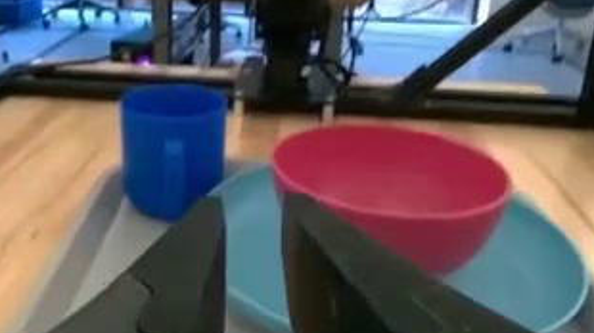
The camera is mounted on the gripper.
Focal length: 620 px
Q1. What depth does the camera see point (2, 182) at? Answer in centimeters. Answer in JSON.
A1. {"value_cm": 53.8}

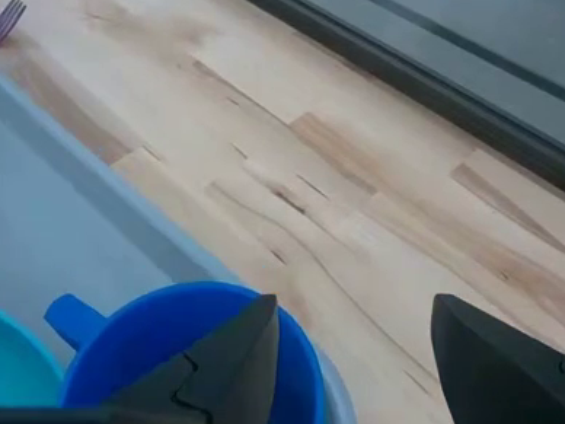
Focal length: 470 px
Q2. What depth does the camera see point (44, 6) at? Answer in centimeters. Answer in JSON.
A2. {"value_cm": 47.7}

